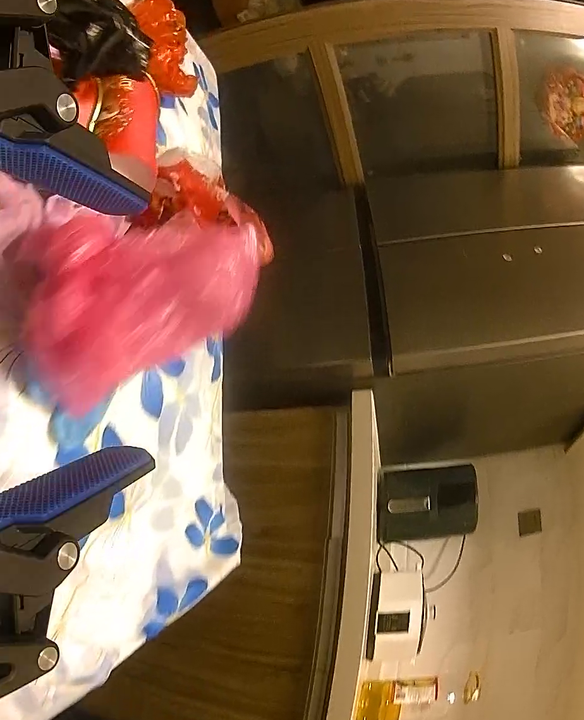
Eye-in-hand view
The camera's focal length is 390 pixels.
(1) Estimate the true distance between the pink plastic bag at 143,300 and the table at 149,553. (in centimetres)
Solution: 25.7
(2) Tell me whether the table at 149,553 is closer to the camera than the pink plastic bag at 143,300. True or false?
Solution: false
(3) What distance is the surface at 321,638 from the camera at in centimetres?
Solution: 64.1
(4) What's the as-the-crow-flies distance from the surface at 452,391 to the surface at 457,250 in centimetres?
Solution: 36.2
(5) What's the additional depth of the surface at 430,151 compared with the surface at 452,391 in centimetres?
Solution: 28.3
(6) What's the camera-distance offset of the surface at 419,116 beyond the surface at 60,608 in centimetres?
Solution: 90.3
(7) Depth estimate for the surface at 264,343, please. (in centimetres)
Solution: 93.0
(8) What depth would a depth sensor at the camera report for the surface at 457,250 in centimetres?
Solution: 93.3
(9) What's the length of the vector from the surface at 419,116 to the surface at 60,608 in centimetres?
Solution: 146.1
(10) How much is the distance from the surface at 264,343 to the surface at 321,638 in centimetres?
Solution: 67.9
